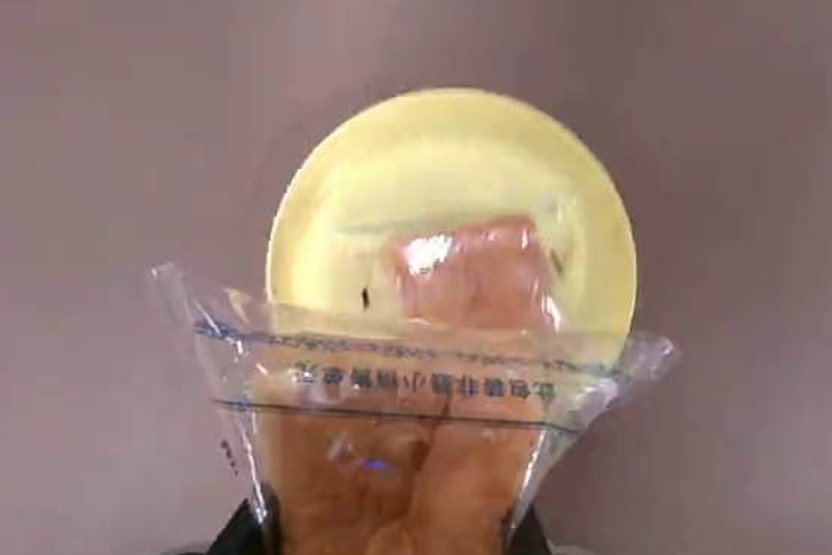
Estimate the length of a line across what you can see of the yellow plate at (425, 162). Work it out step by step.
Physical size ≈ 17.0 cm
Edge pixels: (287, 192), (627, 217)
Size in pixels = sqrt((627 - 287)^2 + (217 - 192)^2) = 341 px
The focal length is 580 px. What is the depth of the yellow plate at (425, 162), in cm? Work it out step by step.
Depth = focal length * physical size / size in pixels = 580 * 17.0 / 341 = 28.9 cm
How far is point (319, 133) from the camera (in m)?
0.302
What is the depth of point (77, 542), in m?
0.295
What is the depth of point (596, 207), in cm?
29.7
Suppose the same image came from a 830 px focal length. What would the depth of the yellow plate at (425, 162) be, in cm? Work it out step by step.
Depth = focal length * physical size / size in pixels = 830 * 17.0 / 341 = 41.4 cm
